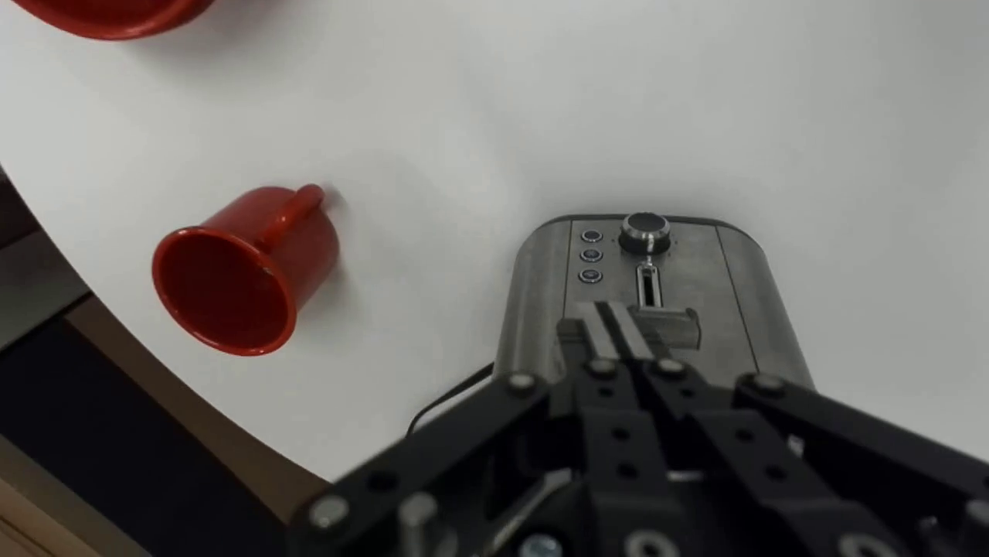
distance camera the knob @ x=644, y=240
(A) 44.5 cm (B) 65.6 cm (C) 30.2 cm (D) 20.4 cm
C
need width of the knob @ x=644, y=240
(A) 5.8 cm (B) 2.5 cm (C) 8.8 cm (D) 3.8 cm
B
